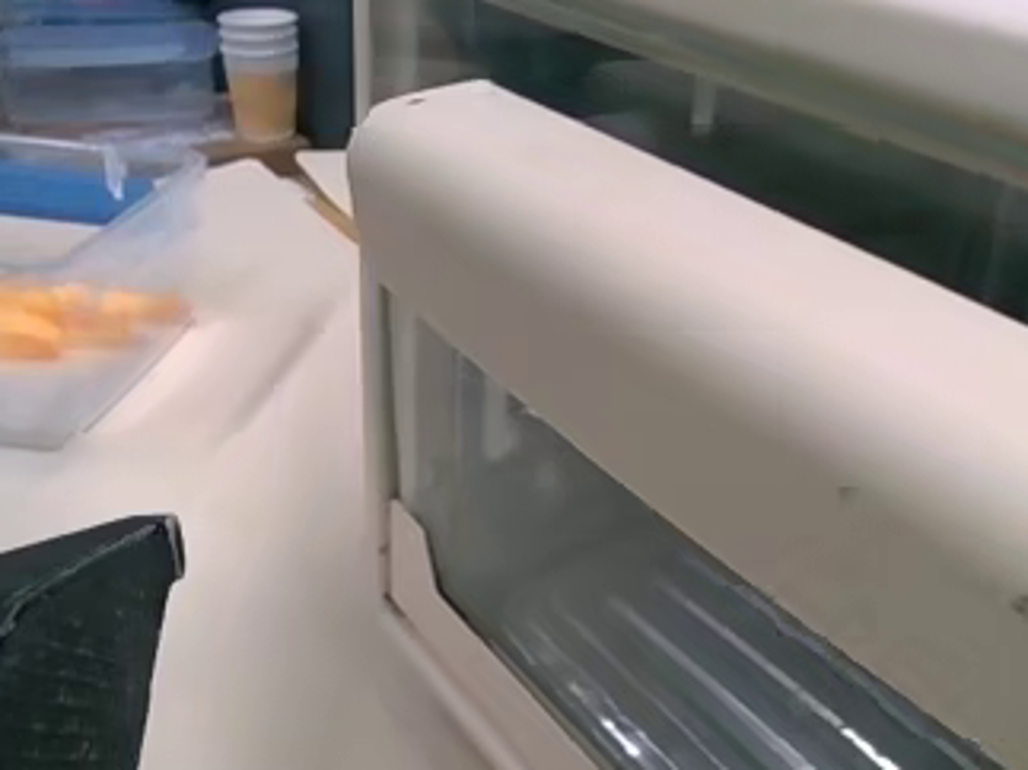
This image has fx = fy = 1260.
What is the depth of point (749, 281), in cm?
12.3
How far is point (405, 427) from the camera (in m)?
0.283
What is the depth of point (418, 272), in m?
0.174
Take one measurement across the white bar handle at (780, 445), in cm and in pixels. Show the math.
Real size ≈ 3.4 cm
Edge pixels: (726, 565), (866, 255)
Size in the image = √((866 − 726)² + (565 − 255)²) = 340 px
